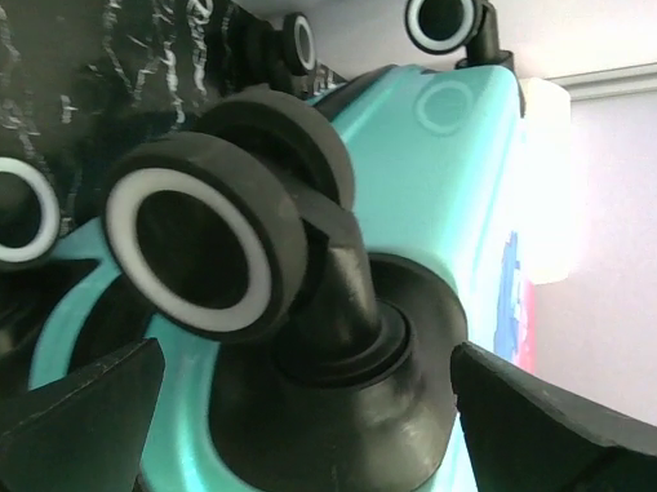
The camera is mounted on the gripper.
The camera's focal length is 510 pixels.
My fingers vs the white-rimmed wheel at 211,246: how far apart, left to right? No need to be exact.
left 2 centimetres
I'm aiming for the black wheel housing at 346,395: left or right from here?
right
